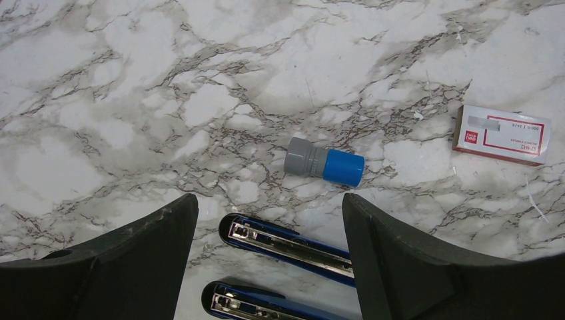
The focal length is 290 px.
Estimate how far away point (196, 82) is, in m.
0.296
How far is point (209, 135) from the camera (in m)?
0.285
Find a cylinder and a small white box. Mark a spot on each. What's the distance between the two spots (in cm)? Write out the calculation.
Cylinder: at (332, 165), depth ≈ 23.8 cm
Small white box: at (499, 135), depth ≈ 23.9 cm
Difference across the image ≈ 14.3 cm
Depth difference = 23.9 − 23.8 = 0.1 cm
Total distance = √(difference across the image² + depth difference²) = √(14.3² + 0.1²) = 14.3 cm
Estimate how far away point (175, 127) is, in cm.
29.1
